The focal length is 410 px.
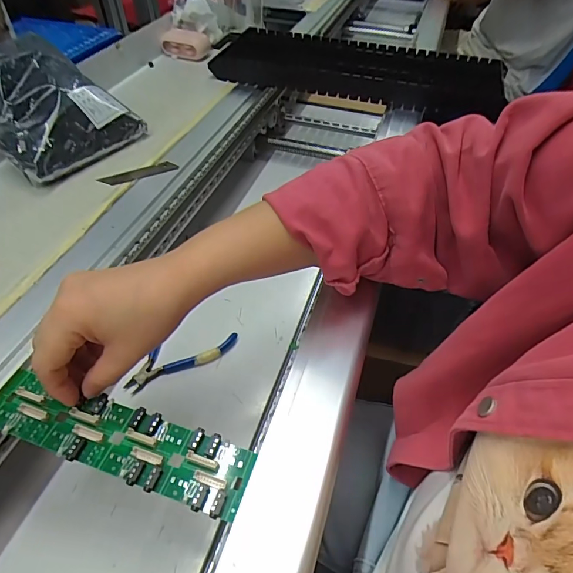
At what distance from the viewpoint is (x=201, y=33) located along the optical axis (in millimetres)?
644

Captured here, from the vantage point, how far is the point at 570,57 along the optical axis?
3.750 ft

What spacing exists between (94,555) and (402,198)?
0.345 meters

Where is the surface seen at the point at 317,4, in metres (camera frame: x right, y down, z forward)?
(0.070, -0.626, 0.911)

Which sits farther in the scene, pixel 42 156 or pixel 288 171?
pixel 288 171

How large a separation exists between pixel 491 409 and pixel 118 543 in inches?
11.37

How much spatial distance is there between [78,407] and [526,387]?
27.4cm

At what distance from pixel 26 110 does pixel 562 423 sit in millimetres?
511

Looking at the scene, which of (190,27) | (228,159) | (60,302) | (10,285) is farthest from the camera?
(190,27)

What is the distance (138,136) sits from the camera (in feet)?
1.596

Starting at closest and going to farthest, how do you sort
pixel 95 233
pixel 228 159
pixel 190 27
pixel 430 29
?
pixel 95 233
pixel 228 159
pixel 190 27
pixel 430 29

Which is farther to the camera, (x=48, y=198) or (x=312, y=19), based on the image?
(x=312, y=19)

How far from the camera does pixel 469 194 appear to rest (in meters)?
0.272

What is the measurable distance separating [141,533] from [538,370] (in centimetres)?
30.6

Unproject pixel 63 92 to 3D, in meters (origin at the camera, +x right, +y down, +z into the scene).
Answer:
(-0.234, -0.203, 0.430)

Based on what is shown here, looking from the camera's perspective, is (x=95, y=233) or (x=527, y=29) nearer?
(x=95, y=233)

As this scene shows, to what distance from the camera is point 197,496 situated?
0.241 m

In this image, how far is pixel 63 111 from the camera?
16.87 inches

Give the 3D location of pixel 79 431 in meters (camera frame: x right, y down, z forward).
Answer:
(-0.134, 0.094, 0.266)

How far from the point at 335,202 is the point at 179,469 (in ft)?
0.647

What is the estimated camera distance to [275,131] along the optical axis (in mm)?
715

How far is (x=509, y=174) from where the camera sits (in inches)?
9.81

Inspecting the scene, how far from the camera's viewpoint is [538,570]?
174 mm
